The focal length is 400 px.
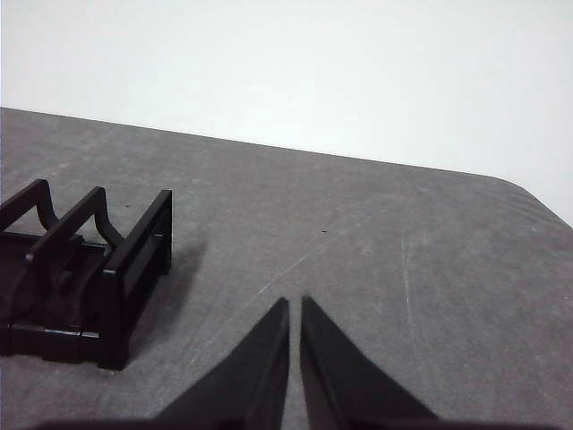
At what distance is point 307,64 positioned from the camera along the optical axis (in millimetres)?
671

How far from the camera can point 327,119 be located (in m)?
0.709

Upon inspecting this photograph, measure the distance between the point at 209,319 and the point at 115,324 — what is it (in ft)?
0.271

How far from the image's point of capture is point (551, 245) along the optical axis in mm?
537

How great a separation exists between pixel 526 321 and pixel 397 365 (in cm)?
15.9

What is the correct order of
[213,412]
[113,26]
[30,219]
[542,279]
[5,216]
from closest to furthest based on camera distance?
[213,412] → [5,216] → [30,219] → [542,279] → [113,26]

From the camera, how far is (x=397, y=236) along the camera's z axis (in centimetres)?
49.1

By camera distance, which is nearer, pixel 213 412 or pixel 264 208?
pixel 213 412

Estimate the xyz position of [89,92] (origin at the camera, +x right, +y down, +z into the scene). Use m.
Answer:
(-0.350, -0.208, 0.697)

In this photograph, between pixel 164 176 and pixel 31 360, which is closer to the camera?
pixel 31 360

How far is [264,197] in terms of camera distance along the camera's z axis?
532 mm

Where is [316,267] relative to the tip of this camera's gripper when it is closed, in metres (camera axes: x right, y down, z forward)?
(0.022, 0.024, 0.282)

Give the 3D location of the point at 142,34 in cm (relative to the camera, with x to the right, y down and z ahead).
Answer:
(-24.4, -29.0, 65.6)

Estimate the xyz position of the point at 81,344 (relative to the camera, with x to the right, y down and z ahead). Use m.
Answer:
(-0.136, 0.084, 0.261)

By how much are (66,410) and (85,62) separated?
613mm

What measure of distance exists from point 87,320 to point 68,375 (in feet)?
0.114

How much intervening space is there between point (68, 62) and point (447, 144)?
2.181ft

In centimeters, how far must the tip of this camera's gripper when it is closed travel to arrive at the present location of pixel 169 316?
22.1

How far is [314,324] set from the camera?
100 millimetres

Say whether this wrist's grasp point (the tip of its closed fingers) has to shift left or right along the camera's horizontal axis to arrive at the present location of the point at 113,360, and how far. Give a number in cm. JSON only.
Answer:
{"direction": "left", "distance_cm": 11.7}

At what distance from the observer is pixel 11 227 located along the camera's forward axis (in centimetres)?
39.0

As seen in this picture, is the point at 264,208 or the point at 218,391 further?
the point at 264,208

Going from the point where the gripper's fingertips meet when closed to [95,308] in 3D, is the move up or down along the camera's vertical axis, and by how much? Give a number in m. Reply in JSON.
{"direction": "down", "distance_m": 0.037}

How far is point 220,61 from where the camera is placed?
2.201 feet

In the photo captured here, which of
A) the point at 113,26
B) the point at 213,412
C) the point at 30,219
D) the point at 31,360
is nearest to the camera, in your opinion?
the point at 213,412

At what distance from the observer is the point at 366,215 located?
20.91 inches

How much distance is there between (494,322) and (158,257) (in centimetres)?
30.3
